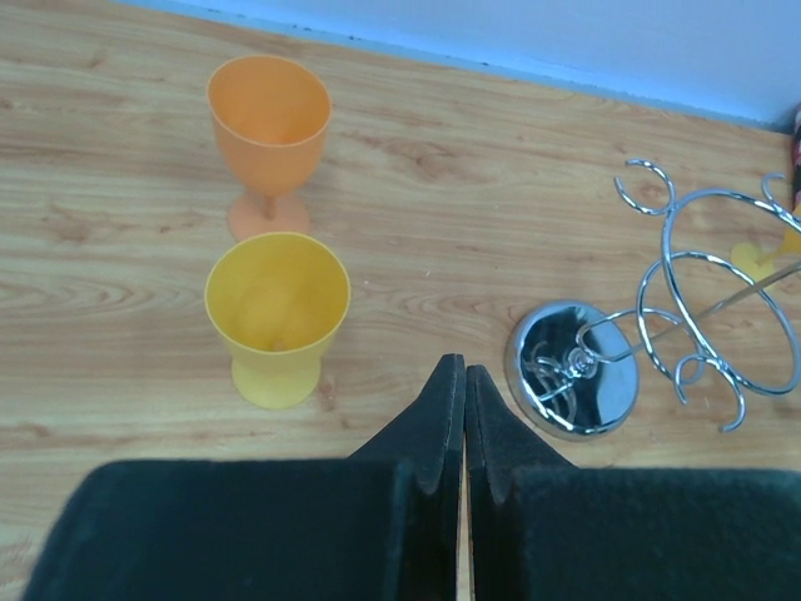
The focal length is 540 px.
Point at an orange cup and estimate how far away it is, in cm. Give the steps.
Location: (270, 100)
Edge pixels: (221, 153), (324, 136)
Apparent size = √((324 − 221)² + (153 − 136)²) = 104 px
Physical size ≈ 7.7 cm
Distance = focal length × physical size / apparent size = 540 × 7.7 / 104 = 40.0 cm
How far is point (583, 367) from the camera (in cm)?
54.2
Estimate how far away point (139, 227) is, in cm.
47.8
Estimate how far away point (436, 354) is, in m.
0.523
